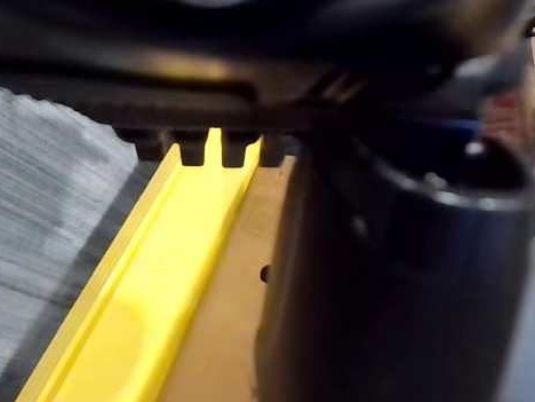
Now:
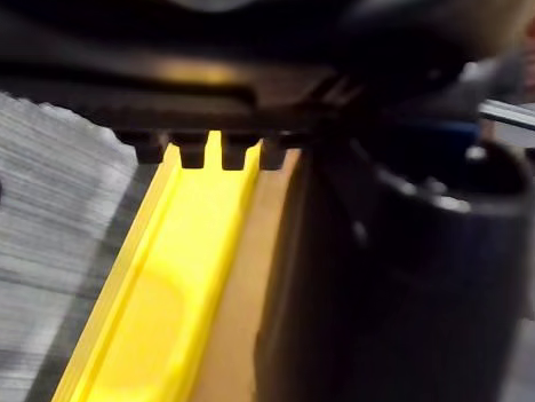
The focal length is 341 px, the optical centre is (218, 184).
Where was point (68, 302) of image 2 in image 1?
[40, 308]
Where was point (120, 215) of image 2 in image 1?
[103, 226]
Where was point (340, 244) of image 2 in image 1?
on the gripper
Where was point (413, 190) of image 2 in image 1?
on the gripper
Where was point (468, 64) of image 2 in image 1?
on the gripper
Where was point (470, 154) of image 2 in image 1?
on the gripper
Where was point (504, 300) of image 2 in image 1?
on the gripper
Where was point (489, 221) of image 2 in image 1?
on the gripper
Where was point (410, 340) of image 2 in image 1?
on the gripper
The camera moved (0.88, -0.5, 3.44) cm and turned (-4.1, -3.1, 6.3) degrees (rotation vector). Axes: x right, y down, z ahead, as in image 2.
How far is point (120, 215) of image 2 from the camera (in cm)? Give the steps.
Same point in image 1: (103, 226)
Lens distortion: small
With the camera's turn undone = (103, 226) rotated by (4.1, 3.1, -6.3) degrees = (128, 212)
Parallax in x = 128 - 120 = 8 px, too small to triangulate
Estimated depth: about 73.7 cm
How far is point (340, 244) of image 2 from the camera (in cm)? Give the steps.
Same point in image 1: it moves with the camera, so can't triangulate
Estimated depth: about 6.0 cm
